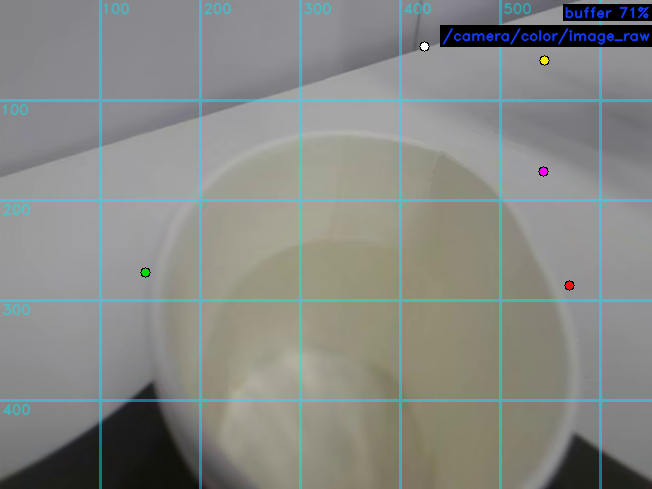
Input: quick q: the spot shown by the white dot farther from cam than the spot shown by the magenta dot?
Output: yes
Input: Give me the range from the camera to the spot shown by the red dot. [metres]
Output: 0.239
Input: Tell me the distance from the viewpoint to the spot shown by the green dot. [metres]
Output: 0.233
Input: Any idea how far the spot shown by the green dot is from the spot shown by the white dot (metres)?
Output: 0.360
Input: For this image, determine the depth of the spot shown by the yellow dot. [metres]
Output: 0.454
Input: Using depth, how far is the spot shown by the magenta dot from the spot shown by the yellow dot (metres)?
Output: 0.191
